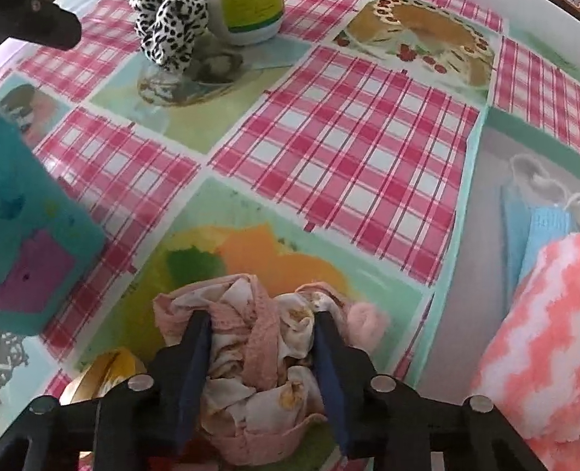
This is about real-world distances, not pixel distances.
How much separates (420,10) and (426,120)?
134 millimetres

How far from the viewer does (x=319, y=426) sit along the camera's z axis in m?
0.113

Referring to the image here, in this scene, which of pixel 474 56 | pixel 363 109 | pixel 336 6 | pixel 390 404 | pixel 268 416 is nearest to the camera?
pixel 390 404

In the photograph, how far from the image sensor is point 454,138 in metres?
0.169

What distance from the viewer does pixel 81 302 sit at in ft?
0.442

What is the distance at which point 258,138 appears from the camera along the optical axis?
0.167 m

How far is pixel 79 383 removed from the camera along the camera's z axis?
0.099m

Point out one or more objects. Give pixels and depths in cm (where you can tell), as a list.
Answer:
- mint tray (478, 152)
- crumpled pink floral fabric scrunchie (259, 360): 10.2 cm

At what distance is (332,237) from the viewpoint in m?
0.144

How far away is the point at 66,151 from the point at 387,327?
0.203 meters

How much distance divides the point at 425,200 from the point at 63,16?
18.0cm

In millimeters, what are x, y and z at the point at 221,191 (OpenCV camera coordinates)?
(-32, -21, 154)

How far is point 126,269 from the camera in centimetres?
14.0

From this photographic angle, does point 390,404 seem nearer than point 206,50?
Yes

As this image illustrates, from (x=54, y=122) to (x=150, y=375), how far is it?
20.1 cm

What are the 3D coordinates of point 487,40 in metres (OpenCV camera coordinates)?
(0.167, -0.157, 0.207)

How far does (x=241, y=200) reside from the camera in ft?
0.499

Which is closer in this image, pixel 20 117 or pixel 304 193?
pixel 304 193
